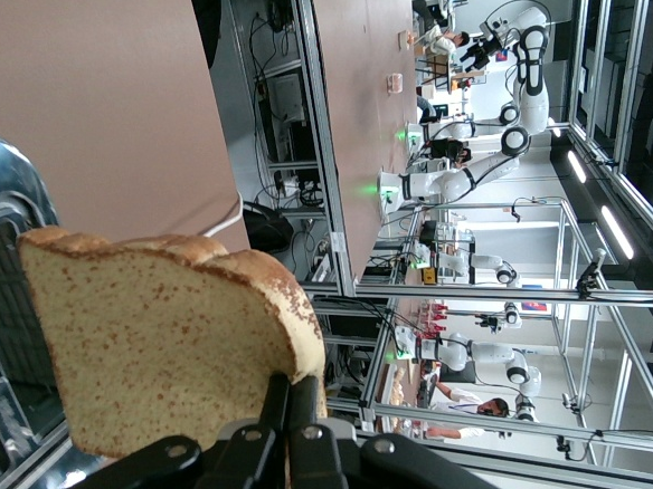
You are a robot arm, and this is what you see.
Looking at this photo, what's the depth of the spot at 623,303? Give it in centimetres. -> 134.9cm.
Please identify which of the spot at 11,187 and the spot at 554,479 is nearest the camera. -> The spot at 11,187.
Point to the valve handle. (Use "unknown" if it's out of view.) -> unknown
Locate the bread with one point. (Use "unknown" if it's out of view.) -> 162,338
